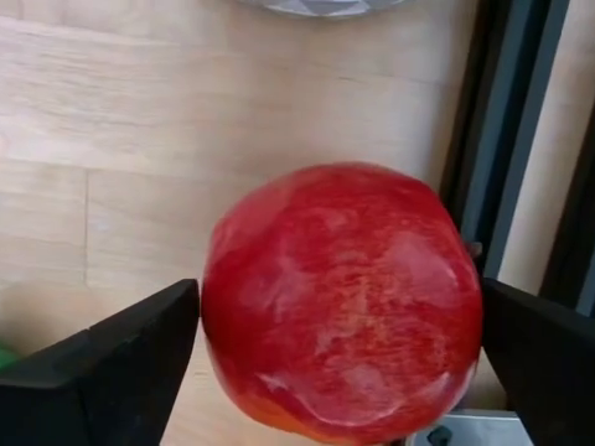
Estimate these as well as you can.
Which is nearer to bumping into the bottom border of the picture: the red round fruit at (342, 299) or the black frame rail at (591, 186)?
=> The red round fruit.
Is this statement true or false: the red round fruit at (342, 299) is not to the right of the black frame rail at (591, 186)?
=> True.
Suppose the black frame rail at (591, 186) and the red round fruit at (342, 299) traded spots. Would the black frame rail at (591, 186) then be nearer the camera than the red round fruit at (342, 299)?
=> Yes.
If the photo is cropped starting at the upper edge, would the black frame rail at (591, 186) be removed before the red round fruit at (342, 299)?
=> Yes.
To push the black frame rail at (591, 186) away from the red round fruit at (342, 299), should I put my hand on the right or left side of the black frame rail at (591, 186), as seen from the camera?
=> Left.
